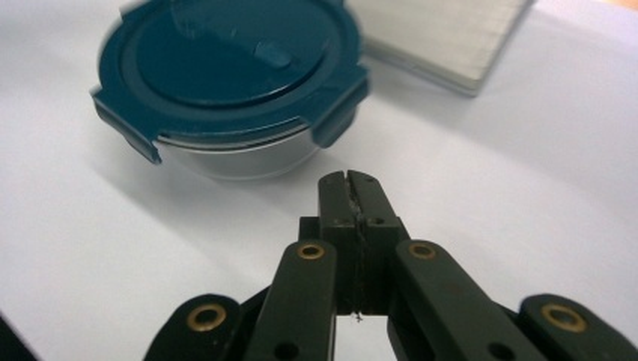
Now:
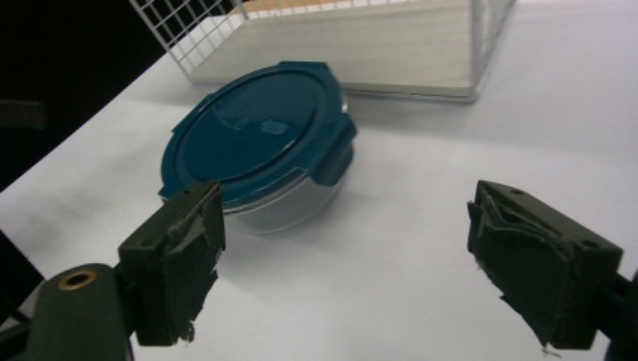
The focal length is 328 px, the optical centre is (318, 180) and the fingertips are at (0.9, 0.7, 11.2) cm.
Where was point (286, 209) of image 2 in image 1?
[257, 159]
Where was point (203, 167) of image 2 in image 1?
[165, 78]
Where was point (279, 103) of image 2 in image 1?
[281, 26]
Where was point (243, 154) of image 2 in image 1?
[225, 76]
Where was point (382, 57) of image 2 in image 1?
[392, 15]
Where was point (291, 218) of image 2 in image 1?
[258, 170]
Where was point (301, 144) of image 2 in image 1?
[304, 88]
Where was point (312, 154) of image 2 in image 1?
[318, 105]
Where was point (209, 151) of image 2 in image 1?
[177, 58]
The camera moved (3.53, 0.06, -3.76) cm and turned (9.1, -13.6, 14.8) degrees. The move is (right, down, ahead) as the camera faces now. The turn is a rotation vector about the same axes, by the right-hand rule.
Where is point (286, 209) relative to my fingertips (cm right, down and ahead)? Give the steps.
Same point in image 1: (257, 159)
Lens distortion: small
With the camera's turn undone = (257, 159) rotated by (-9.1, 13.6, -14.8) degrees = (338, 217)
Disparity in x = 338 - 286 = 52 px
Pixels from centre = 338 - 318 = 20 px
Depth = (focal length * move right - pixels from centre * move ahead) / disparity = (328 * 3.53 - 20 * (-3.76)) / 52 = (1157.84 - (-75.2)) / 52 = 1233.04 / 52 = 23.7 cm
Right of the camera = (x - centre x) * depth / focal length = (286 - 318) * 23.7 / 328 = -2.3 cm
Down from the camera = (y - centre y) * depth / focal length = (209 - 180) * 23.7 / 328 = 2.1 cm
Offset = (right, down, depth) - fingertips = (-2.3, 2.1, 23.7) - (0.9, 0.7, 11.2) = (-3.2, 1.4, 12.5) cm
Between the fingers? no
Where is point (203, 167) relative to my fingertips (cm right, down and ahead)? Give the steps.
Same point in image 1: (165, 78)
Lens distortion: small
With the camera's turn undone = (165, 78) rotated by (-9.1, 13.6, -14.8) degrees = (242, 166)
Disparity in x = 242 - 203 = 39 px
Pixels from centre = 242 - 318 = -76 px
Depth = (focal length * move right - pixels from centre * move ahead) / disparity = (328 * 3.53 - (-76) * (-3.76)) / 39 = (1157.84 - 285.76) / 39 = 872.08 / 39 = 22.4 cm
Right of the camera = (x - centre x) * depth / focal length = (203 - 318) * 22.4 / 328 = -7.9 cm
Down from the camera = (y - centre y) * depth / focal length = (167 - 180) * 22.4 / 328 = -0.9 cm
Offset = (right, down, depth) - fingertips = (-7.9, -0.9, 22.4) - (0.9, 0.7, 11.2) = (-8.8, -1.6, 11.2) cm
Between the fingers? no
